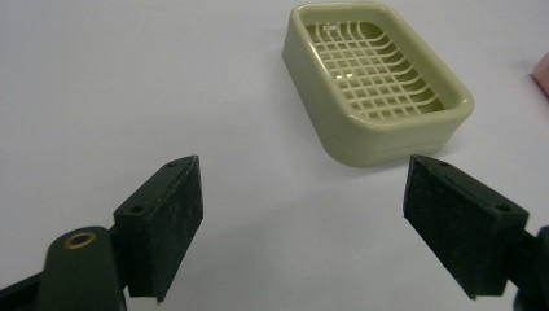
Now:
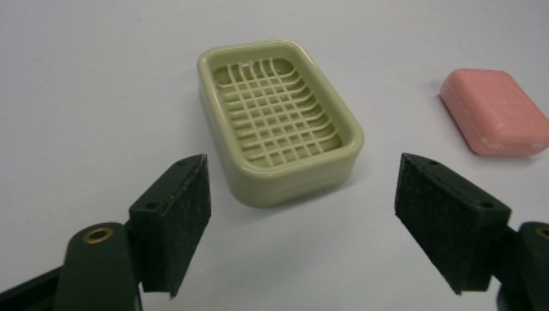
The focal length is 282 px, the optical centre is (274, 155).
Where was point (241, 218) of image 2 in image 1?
[336, 174]
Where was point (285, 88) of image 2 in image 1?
[375, 52]
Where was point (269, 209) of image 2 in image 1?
[364, 168]
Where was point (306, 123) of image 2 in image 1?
[401, 87]
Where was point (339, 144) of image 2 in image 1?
[440, 108]
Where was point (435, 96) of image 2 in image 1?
[527, 75]
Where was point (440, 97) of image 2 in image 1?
[533, 77]
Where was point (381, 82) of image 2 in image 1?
[467, 57]
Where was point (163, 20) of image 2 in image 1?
out of view
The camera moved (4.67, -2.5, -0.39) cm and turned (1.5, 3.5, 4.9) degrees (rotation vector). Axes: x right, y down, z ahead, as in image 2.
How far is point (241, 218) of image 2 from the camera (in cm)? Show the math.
Match in image 1: (336, 174)
Lens distortion: small
With the camera's turn undone = (336, 174) rotated by (-1.5, -3.5, -4.9) degrees = (320, 177)
Parallax in x = 320 − 241 = 79 px
Pixels from centre = 320 − 274 = 46 px
Depth = (focal length × move right − pixels from centre × move ahead) ÷ parallax = (282 × 4.67 − 46 × (-0.39)) ÷ 79 = (1316.94 − (-17.94)) ÷ 79 = 1334.88 ÷ 79 = 16.9 cm
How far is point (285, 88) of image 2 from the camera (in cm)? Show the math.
Match in image 1: (375, 52)
Lens distortion: small
With the camera's turn undone = (375, 52) rotated by (-1.5, -3.5, -4.9) degrees = (347, 55)
Parallax in x = 347 − 285 = 62 px
Pixels from centre = 347 − 274 = 73 px
Depth = (focal length × move right − pixels from centre × move ahead) ÷ parallax = (282 × 4.67 − 73 × (-0.39)) ÷ 62 = (1316.94 − (-28.47)) ÷ 62 = 1345.41 ÷ 62 = 21.7 cm
